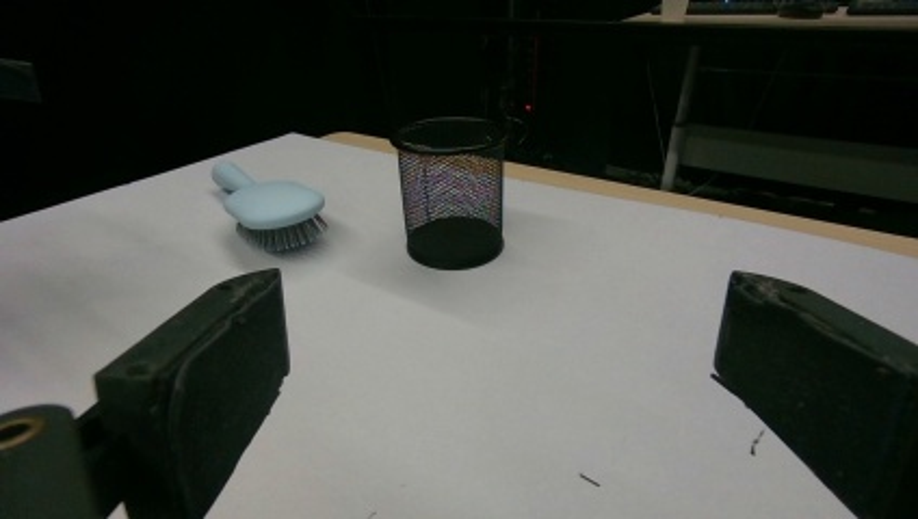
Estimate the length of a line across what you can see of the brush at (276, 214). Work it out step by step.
Real size ≈ 9.2 cm
Opposite edges: (225, 199), (323, 229)
Size in pixels = √((323 − 225)² + (229 − 199)²) = 102 px
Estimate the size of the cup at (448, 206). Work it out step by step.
Real size ≈ 12.6 cm
Opposite edges: (448, 117), (448, 269)
Size in pixels = 269 − 117 = 152 px
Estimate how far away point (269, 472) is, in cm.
22.5
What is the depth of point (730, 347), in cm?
8.3
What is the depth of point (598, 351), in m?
0.289
